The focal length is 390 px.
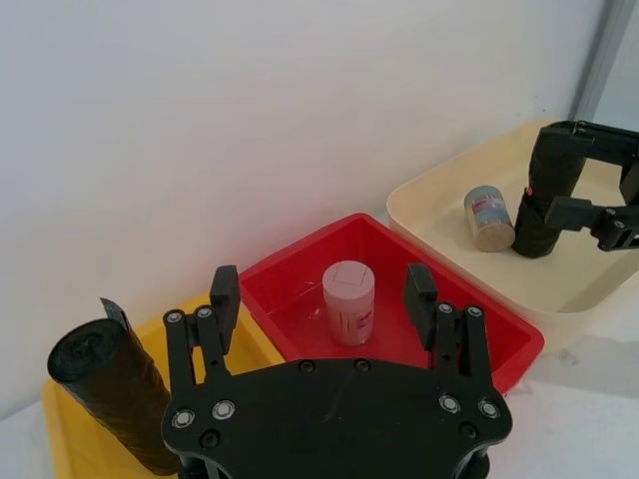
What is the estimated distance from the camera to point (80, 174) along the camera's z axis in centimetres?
32.9

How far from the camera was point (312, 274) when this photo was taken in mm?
474

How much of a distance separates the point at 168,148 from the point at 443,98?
37.8 centimetres

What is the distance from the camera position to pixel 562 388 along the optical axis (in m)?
0.372

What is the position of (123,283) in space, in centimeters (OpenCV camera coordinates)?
(-20.1, 4.4, 40.2)

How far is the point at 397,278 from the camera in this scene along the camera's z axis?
1.503 feet

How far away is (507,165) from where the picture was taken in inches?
24.34

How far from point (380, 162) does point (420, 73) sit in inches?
4.77

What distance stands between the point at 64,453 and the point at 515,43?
0.715 meters

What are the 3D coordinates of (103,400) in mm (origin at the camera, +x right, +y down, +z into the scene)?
(-133, 99, 241)

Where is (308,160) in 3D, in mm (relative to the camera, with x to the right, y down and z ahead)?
(-12, -95, 463)

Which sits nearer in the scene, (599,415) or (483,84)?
(599,415)

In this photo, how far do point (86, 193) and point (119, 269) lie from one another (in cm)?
8.9

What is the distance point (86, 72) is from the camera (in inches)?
11.66

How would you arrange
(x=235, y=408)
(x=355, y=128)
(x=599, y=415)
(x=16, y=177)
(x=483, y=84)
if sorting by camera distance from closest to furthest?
(x=235, y=408)
(x=16, y=177)
(x=599, y=415)
(x=355, y=128)
(x=483, y=84)

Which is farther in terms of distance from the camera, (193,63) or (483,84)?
(483,84)

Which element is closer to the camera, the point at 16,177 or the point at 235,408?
the point at 235,408

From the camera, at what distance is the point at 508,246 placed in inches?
20.40

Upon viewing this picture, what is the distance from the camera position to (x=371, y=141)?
0.506 m

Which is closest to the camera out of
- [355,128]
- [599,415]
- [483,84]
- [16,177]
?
[16,177]

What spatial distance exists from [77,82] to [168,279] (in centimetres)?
21.2

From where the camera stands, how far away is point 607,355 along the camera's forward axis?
1.295 ft

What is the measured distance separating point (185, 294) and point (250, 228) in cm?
10.7
